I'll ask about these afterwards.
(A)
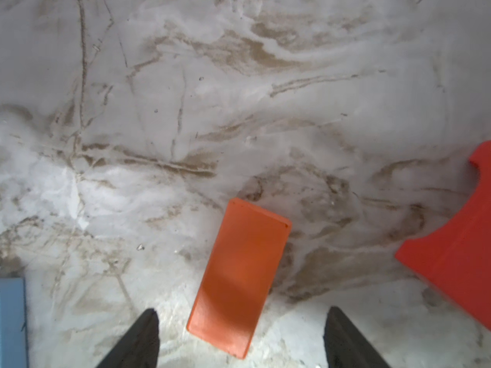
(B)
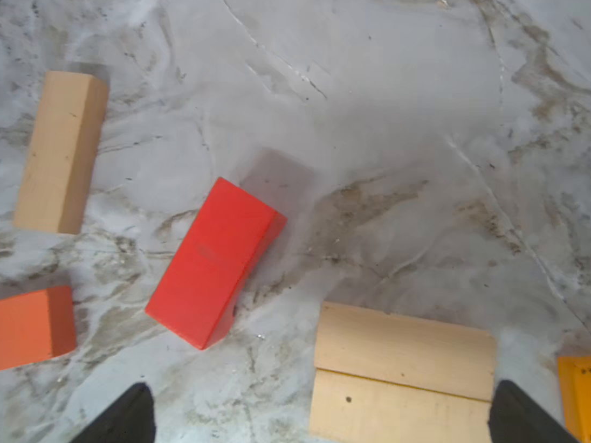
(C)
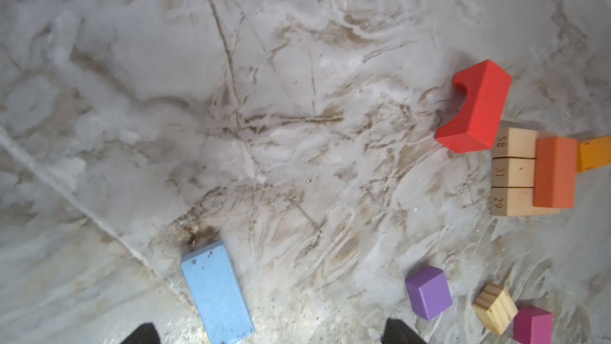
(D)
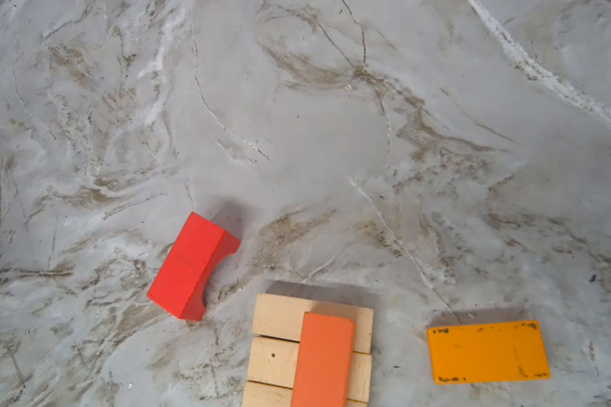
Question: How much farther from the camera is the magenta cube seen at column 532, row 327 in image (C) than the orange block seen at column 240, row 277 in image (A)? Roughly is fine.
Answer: 138 millimeters.

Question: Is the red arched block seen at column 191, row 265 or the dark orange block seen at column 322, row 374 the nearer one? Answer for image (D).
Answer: The dark orange block.

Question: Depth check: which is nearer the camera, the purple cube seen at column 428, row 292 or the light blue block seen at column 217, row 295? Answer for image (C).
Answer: The light blue block.

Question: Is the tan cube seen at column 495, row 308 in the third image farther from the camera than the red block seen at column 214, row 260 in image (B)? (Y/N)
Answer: Y.

